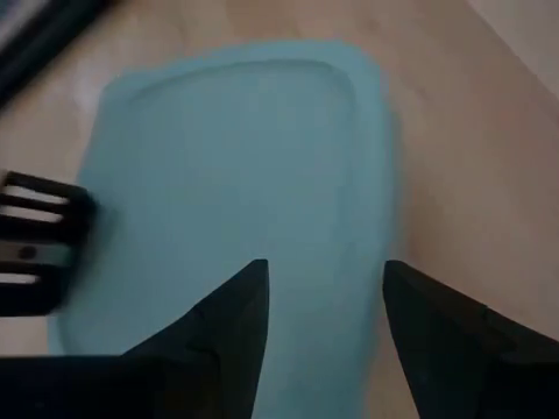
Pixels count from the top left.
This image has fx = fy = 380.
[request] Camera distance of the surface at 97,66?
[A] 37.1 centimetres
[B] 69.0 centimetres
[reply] A
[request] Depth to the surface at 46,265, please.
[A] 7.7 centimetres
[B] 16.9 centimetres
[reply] B
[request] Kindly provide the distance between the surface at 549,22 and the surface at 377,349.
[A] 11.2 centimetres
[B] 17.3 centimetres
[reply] B
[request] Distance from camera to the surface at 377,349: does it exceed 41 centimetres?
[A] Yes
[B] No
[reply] B
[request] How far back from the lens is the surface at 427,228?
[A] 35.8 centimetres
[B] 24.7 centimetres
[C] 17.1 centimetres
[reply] C
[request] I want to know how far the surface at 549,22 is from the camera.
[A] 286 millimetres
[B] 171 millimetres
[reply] B
